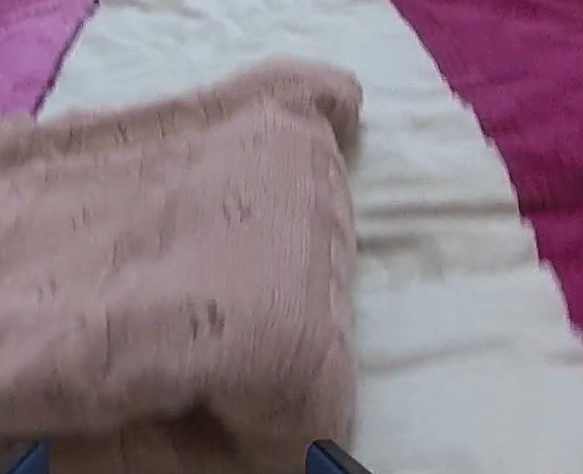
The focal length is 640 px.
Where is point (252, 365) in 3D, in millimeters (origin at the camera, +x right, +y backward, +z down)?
(-10, -158, 32)

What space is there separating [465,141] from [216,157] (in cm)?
15.2

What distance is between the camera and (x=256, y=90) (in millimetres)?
310

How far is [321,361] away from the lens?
0.539 feet

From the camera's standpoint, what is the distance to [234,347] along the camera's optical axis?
0.524 feet

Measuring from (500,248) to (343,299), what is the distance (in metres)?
0.111

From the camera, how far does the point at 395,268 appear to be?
0.864 feet

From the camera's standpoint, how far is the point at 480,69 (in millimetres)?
399

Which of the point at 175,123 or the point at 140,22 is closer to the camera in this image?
the point at 175,123

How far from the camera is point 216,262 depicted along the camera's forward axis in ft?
0.602

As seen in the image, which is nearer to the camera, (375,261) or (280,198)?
(280,198)

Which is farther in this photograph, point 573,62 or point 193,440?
point 573,62

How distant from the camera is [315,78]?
0.303m

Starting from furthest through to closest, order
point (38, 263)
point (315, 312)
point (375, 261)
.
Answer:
1. point (375, 261)
2. point (38, 263)
3. point (315, 312)

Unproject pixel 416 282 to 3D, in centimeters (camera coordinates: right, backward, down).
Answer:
(5.0, -25.3, 1.7)

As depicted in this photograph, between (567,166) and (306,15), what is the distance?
0.894ft

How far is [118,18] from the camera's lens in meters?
0.564

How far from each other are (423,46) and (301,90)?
18.3cm

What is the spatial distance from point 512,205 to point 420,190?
45 mm

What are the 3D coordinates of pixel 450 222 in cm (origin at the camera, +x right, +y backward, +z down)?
(7.2, -28.2, -0.7)

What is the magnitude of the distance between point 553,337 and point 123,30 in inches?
18.11

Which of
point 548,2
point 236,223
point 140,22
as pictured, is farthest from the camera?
point 140,22

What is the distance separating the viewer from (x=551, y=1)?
458 millimetres
